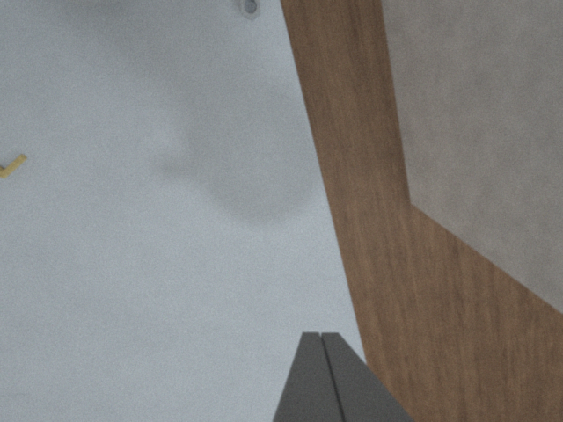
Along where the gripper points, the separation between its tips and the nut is 8.7 cm.
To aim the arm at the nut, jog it 2.8 cm to the left and 12.5 cm up.
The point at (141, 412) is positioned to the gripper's left.
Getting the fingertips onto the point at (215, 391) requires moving 6.2 cm to the left, 12.6 cm down and 9.6 cm forward.
